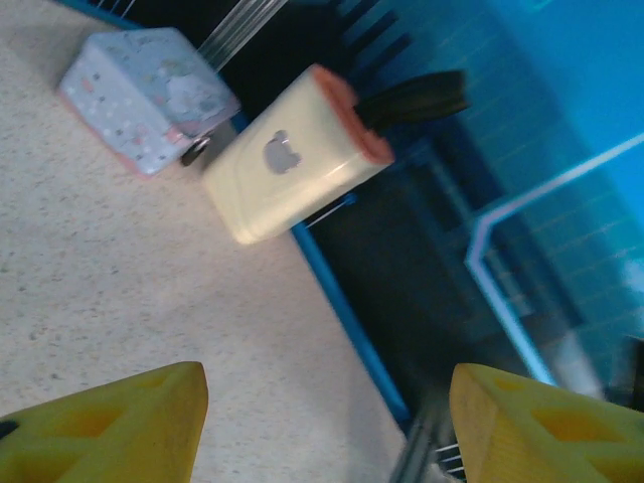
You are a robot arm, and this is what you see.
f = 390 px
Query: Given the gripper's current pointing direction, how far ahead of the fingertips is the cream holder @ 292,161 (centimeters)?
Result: 37 cm
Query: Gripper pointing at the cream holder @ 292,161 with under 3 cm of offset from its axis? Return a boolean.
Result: false
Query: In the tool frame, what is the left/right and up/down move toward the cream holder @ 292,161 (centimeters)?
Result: 4 cm left, 5 cm down
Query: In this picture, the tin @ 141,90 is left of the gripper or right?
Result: left
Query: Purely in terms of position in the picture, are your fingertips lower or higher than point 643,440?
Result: higher
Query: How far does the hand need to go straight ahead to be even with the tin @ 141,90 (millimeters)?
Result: 331 mm
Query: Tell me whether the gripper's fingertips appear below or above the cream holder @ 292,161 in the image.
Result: below
